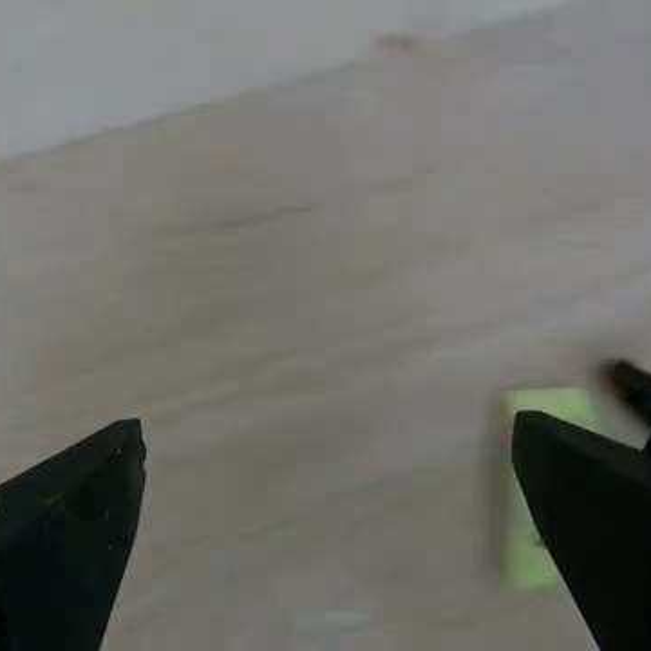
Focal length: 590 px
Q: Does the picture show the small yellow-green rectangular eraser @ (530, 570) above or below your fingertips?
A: Below
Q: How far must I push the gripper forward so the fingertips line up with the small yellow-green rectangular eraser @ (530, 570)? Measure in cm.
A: Approx. 2.7 centimetres
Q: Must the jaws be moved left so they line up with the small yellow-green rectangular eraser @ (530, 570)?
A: No
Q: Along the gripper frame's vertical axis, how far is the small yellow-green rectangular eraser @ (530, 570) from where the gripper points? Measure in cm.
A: 5.7 centimetres down
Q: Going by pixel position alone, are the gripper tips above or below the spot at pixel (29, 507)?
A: Above
